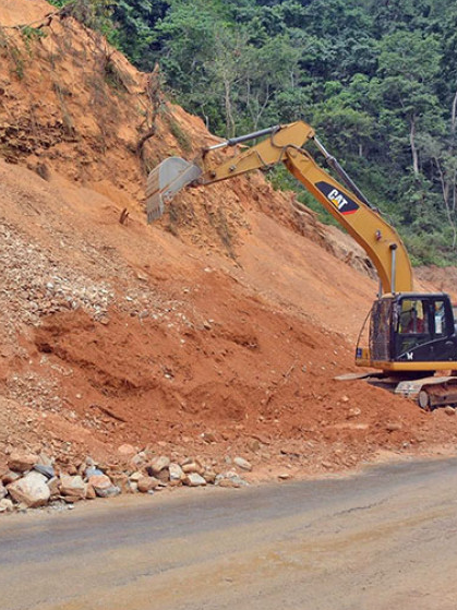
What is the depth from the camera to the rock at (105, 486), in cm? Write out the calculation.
Edges: (90, 474), (112, 497)
Real span across the view ≈ 37.4 cm
Span in the image = √((112 − 90)² + (497 − 474)²) = 32 px
Focal length ≈ 780 px
Depth = focal length × real span / span in the image = 780 × 37.4 / 32 = 911.6 cm
